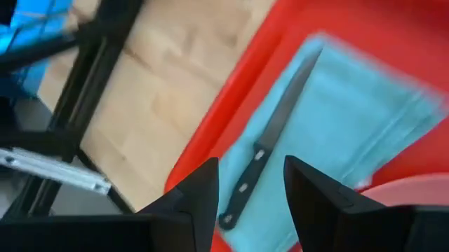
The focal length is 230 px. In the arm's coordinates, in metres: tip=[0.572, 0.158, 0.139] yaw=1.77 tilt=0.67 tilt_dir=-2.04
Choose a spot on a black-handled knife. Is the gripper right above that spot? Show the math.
Black-handled knife: at (265, 143)
Going straight down, the gripper lands at: (309, 150)
Offset right in the image ≈ -0.044 m
Offset up in the image ≈ 0.007 m
Image right, in the arm's axes = (cos(yaw), sin(yaw)) = (cos(1.77), sin(1.77)) = (-0.198, 0.980)
Image up, in the arm's axes = (-sin(yaw), cos(yaw)) = (-0.980, -0.198)
Move = offset right * image right + offset up * image up = -0.044 * (-0.198, 0.980) + 0.007 * (-0.980, -0.198) = (0.002, -0.045) m
New position = tip + move = (0.572, 0.158) + (0.002, -0.045) = (0.574, 0.113) m
Length of the move = sqrt(0.002^2 + (-0.045)^2) = 0.045 m
Lined up (within 0.02 m)? 0.045 >= 0.02, so no
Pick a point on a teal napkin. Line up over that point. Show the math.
Teal napkin: at (365, 111)
Going straight down, the gripper lands at: (309, 150)
Offset right in the image ≈ 0.047 m
Offset up in the image ≈ 0.035 m
Image right, in the arm's axes = (cos(yaw), sin(yaw)) = (cos(1.77), sin(1.77)) = (-0.198, 0.980)
Image up, in the arm's axes = (-sin(yaw), cos(yaw)) = (-0.980, -0.198)
Move = offset right * image right + offset up * image up = 0.047 * (-0.198, 0.980) + 0.035 * (-0.980, -0.198) = (-0.044, 0.039) m
New position = tip + move = (0.572, 0.158) + (-0.044, 0.039) = (0.528, 0.197) m
Length of the move = sqrt((-0.044)^2 + 0.039^2) = 0.059 m
Lined up to begin with (within 0.02 m)? 0.059 >= 0.02, so no
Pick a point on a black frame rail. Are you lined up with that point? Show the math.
Black frame rail: at (99, 37)
Going straight down, the gripper lands at: (309, 150)
Offset right in the image ≈ -0.291 m
Offset up in the image ≈ 0.160 m
Image right, in the arm's axes = (cos(yaw), sin(yaw)) = (cos(1.77), sin(1.77)) = (-0.198, 0.980)
Image up, in the arm's axes = (-sin(yaw), cos(yaw)) = (-0.980, -0.198)
Move = offset right * image right + offset up * image up = -0.291 * (-0.198, 0.980) + 0.160 * (-0.980, -0.198) = (-0.099, -0.317) m
New position = tip + move = (0.572, 0.158) + (-0.099, -0.317) = (0.473, -0.159) m
Length of the move = sqrt((-0.099)^2 + (-0.317)^2) = 0.332 m
Lined up (within 0.02 m)? 0.332 >= 0.02, so no
